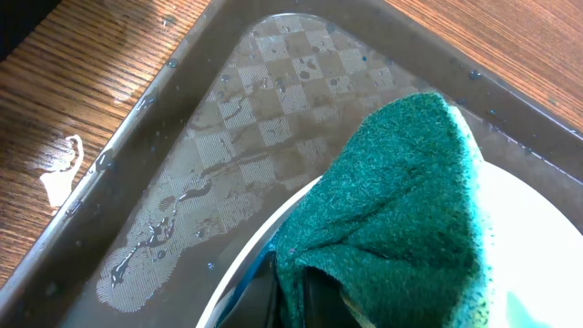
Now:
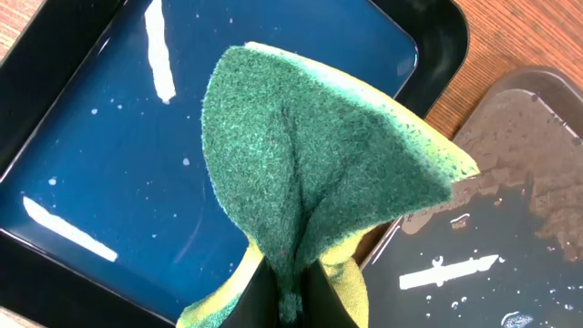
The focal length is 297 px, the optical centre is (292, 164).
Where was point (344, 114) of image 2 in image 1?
moved
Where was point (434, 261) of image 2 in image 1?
out of view
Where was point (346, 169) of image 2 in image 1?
moved
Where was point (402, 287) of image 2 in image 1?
out of view
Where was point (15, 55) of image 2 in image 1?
out of view
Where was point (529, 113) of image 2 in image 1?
[330, 48]
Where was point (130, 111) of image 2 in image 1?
out of view
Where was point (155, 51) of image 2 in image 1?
out of view
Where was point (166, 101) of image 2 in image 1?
out of view
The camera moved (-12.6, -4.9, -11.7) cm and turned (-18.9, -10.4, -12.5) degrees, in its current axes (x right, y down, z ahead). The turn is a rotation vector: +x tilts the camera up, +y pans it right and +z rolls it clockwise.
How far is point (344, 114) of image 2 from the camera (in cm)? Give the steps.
In image 1: it moved, so can't triangulate
Estimated depth ~ 8.4 cm
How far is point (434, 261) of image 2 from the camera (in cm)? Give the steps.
In image 1: out of view, so can't triangulate
Estimated depth ~ 22.8 cm
